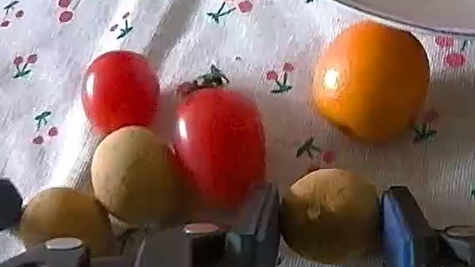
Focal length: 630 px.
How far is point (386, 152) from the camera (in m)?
0.183
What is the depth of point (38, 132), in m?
0.203
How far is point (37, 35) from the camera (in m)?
0.230
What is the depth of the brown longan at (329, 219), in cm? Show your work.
Real size ≈ 2.1 cm
Endpoints: (329, 168), (329, 264)
Apparent size = 264 − 168 = 96 px
Depth = focal length × real size ÷ apparent size = 630 × 2.1 ÷ 96 = 13.8 cm
